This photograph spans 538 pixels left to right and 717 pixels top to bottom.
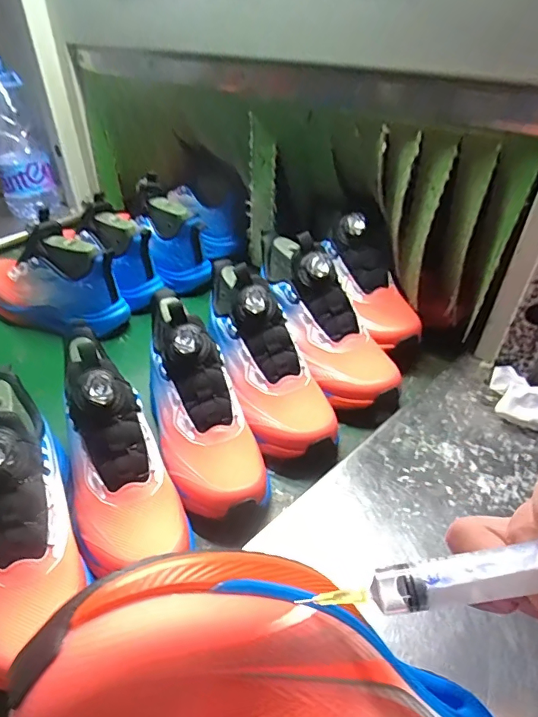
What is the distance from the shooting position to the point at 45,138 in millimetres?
990

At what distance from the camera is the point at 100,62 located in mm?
904

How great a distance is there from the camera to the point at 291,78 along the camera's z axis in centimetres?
65.8

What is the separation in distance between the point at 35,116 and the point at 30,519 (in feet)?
2.916

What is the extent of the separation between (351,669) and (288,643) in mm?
29

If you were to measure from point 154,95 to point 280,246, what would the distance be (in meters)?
0.392

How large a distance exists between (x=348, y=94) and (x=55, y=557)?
0.580m

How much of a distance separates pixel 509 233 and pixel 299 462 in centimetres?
33.1

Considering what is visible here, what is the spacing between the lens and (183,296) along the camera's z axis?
819 millimetres

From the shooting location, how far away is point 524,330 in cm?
53.3

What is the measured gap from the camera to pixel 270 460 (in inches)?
19.64

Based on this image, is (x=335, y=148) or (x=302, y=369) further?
(x=335, y=148)

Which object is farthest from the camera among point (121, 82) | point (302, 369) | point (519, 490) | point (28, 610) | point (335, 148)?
point (121, 82)

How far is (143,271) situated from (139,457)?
0.412m

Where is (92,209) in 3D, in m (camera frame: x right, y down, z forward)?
(-0.277, -0.213, 0.768)

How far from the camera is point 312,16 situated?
641 millimetres

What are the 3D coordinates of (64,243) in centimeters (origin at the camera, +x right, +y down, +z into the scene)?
(-28.4, -14.6, 67.1)

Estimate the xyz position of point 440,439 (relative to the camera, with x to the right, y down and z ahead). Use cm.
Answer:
(17.6, 9.2, 49.8)

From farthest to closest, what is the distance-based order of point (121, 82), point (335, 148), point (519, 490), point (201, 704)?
point (121, 82) > point (335, 148) > point (519, 490) > point (201, 704)

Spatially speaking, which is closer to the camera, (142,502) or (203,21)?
(142,502)

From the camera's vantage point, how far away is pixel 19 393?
0.438 meters

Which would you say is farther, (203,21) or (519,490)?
(203,21)

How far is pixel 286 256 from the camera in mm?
637
